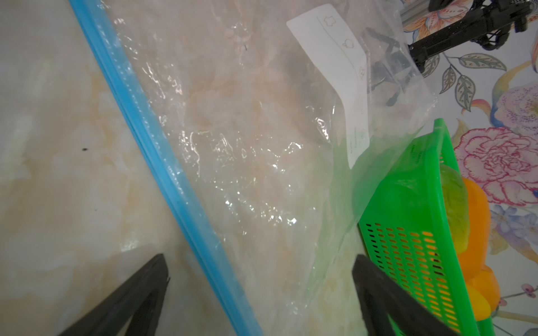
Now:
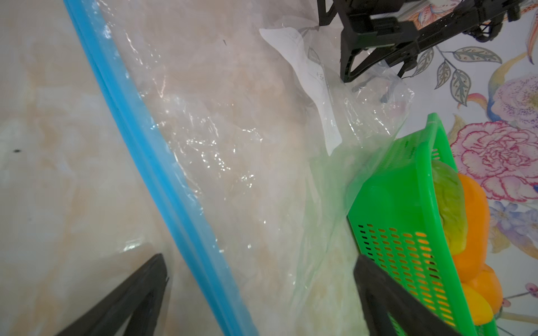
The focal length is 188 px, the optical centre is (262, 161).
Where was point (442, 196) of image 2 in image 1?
[446, 199]
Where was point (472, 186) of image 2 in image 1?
[475, 189]
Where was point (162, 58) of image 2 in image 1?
[197, 64]
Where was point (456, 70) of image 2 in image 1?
[461, 75]
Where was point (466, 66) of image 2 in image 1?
[471, 72]
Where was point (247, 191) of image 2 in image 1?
[269, 190]
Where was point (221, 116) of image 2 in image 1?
[247, 119]
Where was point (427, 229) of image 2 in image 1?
[434, 228]
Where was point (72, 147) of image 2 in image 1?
[127, 147]
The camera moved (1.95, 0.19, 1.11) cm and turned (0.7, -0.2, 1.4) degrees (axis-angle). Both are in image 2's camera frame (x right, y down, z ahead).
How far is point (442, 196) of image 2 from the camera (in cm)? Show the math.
Same point in image 1: (446, 199)
Lens distortion: small
Corrected for the turn = (446, 199) rotated by (-0.7, 0.2, -1.4) degrees = (449, 197)
Parallax in x = 449 - 442 = 7 px, too small to triangulate
Depth by eye ≈ 22.1 cm
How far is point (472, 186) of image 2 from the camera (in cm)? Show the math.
Same point in image 1: (475, 189)
Lens distortion: small
Corrected for the turn = (475, 189) rotated by (-0.7, 0.2, -1.4) degrees = (478, 186)
Parallax in x = 478 - 472 = 6 px, too small to triangulate
Depth by eye ≈ 28.0 cm
